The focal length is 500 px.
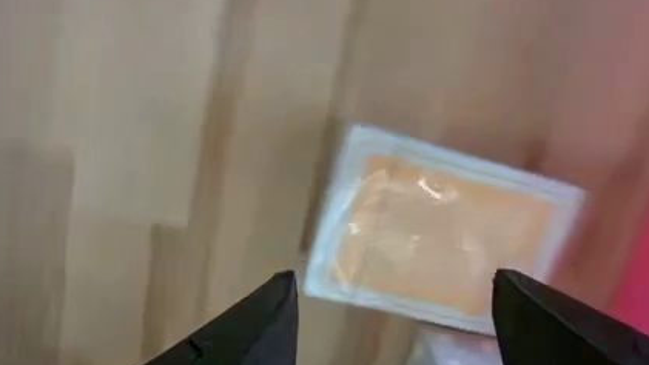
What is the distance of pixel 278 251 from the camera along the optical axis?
0.200 m

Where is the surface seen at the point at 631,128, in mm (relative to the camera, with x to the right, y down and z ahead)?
(121, -21, 191)

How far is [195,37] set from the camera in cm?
18.0

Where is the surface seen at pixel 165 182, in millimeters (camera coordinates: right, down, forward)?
(-59, 0, 192)

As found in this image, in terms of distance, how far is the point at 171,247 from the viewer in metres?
0.199

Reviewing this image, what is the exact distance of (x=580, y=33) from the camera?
0.597 ft

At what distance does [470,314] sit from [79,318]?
157 mm

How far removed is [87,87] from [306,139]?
0.078 metres

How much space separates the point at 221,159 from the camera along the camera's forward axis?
191 mm

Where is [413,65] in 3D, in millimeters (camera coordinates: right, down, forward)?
(33, -42, 184)

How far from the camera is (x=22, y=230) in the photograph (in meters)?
0.196

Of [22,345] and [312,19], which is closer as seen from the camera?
[312,19]

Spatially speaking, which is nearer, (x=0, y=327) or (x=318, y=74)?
(x=318, y=74)

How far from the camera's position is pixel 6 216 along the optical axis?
0.194m

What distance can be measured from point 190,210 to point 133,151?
29mm

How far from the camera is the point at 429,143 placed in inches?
7.52

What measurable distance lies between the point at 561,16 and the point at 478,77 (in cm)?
3.7

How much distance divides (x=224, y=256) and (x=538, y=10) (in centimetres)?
15.0

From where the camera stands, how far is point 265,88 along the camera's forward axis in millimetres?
185

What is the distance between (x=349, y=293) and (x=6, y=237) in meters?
0.131
